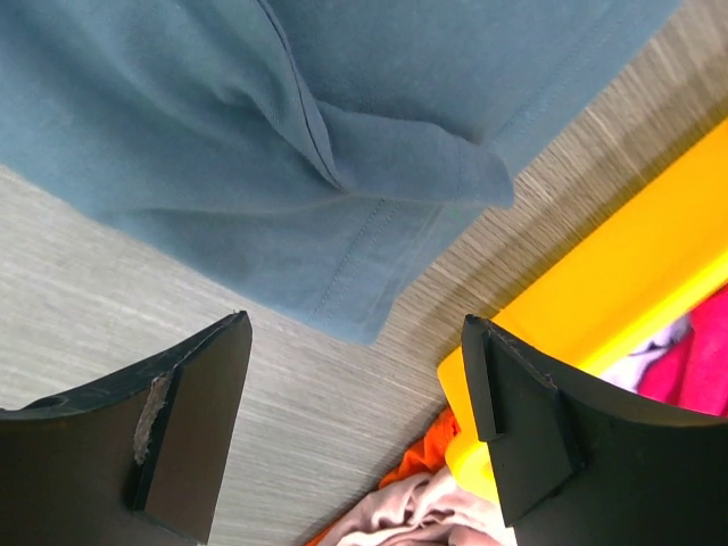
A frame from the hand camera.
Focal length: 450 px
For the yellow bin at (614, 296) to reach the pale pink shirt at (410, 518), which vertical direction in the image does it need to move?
down

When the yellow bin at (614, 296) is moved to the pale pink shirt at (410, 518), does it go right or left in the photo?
left

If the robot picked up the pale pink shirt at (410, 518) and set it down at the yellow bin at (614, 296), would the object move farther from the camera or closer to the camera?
closer

